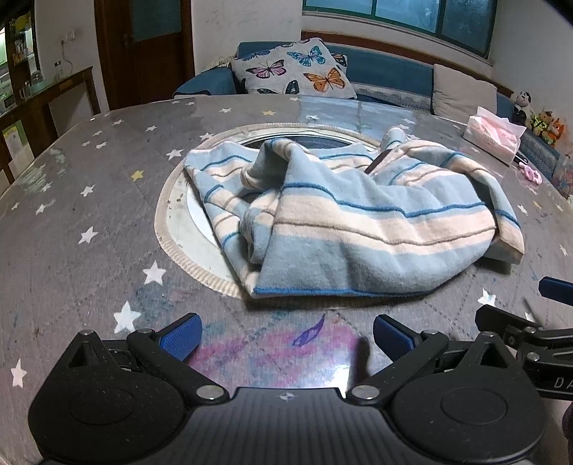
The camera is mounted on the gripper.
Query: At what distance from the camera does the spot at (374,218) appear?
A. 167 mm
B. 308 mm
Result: A. 167 mm
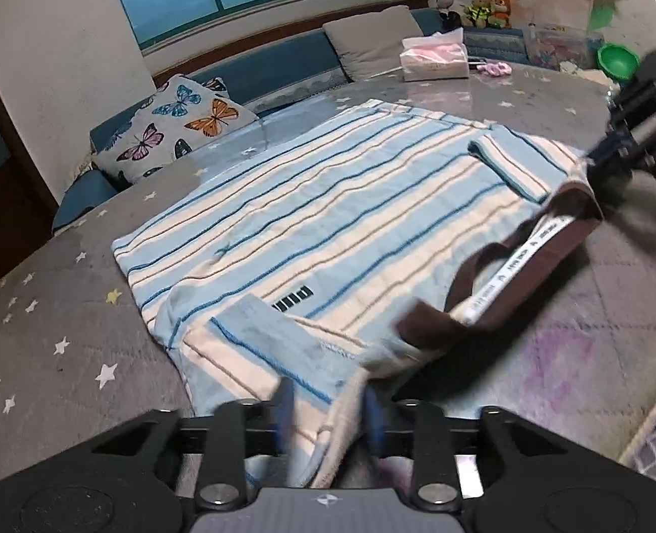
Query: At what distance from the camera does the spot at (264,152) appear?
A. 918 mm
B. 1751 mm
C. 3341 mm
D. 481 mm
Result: D. 481 mm
